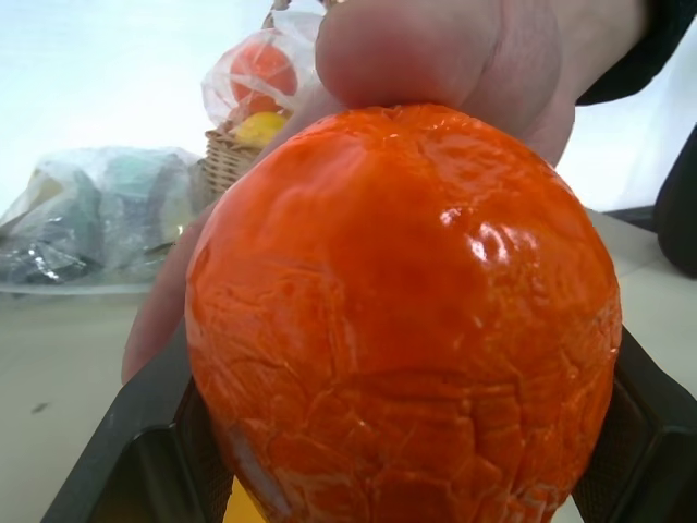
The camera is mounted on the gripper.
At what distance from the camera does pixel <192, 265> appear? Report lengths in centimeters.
6.4 cm.

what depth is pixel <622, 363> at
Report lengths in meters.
0.066 m.

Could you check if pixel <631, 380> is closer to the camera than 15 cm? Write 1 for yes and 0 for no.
1

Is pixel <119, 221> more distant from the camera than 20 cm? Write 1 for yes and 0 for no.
1

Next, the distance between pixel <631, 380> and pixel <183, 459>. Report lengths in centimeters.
6.6 cm.

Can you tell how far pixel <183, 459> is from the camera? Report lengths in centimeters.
6.0 cm.

